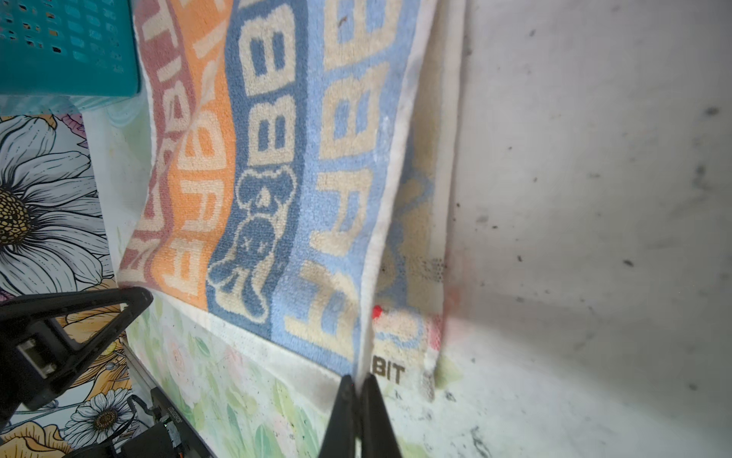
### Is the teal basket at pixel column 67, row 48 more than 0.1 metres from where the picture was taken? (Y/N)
Y.

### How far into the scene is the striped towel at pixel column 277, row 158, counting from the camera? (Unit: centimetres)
13.9

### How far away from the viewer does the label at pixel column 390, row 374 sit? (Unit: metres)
0.136

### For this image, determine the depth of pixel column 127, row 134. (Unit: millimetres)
325

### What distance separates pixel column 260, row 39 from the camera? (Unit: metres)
0.134

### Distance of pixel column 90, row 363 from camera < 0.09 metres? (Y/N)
N.

